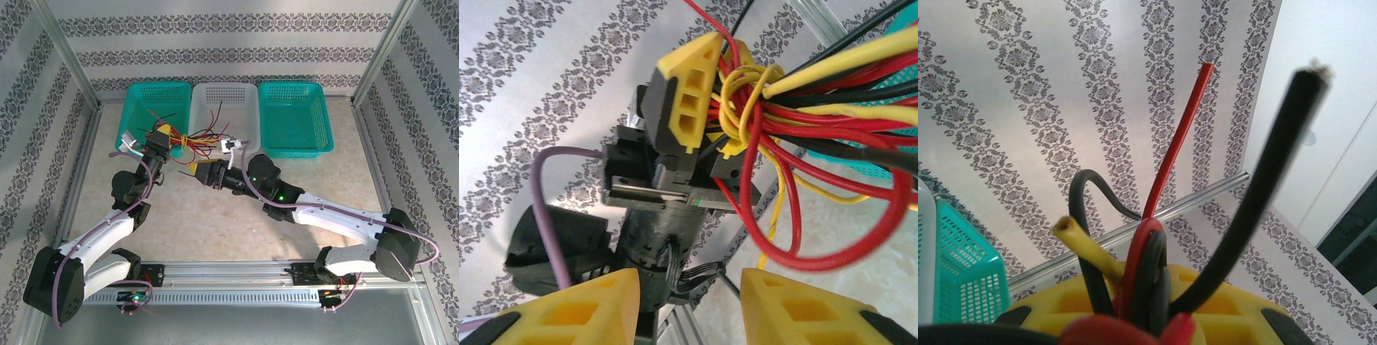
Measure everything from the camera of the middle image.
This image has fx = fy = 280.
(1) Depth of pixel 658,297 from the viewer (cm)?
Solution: approximately 21.2 centimetres
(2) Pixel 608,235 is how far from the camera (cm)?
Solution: approximately 21.8 centimetres
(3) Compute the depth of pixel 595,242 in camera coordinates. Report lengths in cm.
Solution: approximately 20.5 centimetres
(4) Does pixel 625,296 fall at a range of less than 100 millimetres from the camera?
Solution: yep
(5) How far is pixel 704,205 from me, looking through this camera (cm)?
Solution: approximately 17.0 centimetres
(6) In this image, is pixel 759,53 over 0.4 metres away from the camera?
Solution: yep
